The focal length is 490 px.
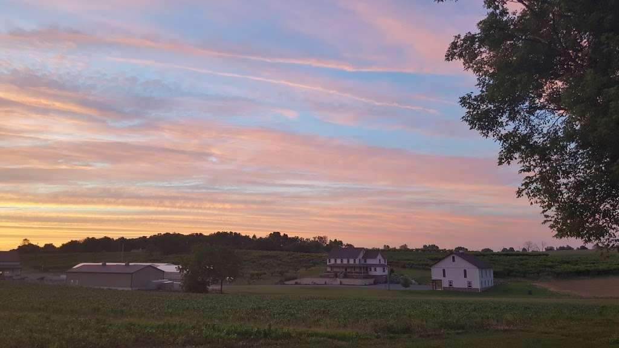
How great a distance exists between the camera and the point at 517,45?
1636 cm

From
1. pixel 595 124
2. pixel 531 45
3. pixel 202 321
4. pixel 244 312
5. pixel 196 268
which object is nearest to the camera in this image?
pixel 595 124

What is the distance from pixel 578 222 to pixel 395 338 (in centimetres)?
803

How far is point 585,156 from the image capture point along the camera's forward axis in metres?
15.6

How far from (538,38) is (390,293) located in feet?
178

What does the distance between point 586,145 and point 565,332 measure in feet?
33.1

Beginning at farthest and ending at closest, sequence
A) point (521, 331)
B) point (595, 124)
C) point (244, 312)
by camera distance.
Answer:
point (244, 312), point (521, 331), point (595, 124)

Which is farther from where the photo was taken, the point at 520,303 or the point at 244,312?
the point at 520,303

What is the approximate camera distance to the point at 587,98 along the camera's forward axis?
13562 millimetres

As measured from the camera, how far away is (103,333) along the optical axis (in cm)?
2052

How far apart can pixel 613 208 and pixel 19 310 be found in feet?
116

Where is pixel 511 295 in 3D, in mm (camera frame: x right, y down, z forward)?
(27893, 16769, 67625)

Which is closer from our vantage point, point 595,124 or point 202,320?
point 595,124

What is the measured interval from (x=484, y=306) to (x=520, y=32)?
30728mm

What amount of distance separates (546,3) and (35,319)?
2772cm

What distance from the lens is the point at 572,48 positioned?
1545 cm

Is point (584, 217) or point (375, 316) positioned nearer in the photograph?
point (584, 217)

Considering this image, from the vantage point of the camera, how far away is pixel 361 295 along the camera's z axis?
61.8 m

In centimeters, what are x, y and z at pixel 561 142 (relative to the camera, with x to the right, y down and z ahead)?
(772, -97, 1495)

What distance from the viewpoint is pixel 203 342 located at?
18625mm

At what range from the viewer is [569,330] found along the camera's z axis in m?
22.0

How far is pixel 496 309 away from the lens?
125 ft

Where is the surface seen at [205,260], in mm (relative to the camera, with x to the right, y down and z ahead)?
(-14530, 12073, 68500)
